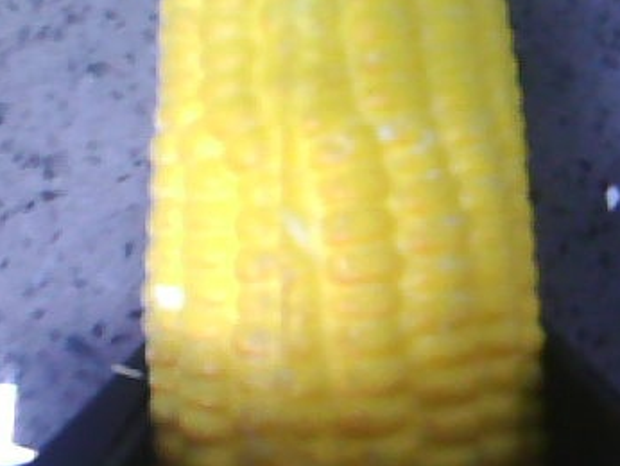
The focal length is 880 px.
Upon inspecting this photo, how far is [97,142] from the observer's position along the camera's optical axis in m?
0.139

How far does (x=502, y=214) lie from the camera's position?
0.091m

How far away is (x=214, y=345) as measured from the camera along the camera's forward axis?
8.7cm

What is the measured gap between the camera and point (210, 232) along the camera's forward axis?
88 millimetres

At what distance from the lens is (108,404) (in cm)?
9.4

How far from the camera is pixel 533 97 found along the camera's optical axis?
5.46 inches

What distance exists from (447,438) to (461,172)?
2.6 centimetres

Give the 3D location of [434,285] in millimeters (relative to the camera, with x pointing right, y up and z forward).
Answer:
(12, -5, 86)

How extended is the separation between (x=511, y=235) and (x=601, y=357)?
0.058m

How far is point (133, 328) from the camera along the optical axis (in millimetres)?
141

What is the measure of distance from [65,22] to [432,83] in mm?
74

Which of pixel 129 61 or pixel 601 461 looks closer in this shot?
pixel 601 461

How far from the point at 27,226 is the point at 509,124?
80mm

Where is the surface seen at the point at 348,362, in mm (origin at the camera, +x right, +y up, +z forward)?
(4, -12, 83)

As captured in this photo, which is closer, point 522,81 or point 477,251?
point 477,251

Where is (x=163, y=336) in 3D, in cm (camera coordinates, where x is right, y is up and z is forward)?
(-1.5, -1.0, 9.1)

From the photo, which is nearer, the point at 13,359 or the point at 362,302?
the point at 362,302

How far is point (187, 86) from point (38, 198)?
0.057 m

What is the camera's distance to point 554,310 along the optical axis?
140 millimetres

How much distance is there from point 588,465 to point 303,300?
1.25 inches

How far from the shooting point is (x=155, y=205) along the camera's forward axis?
0.312 ft
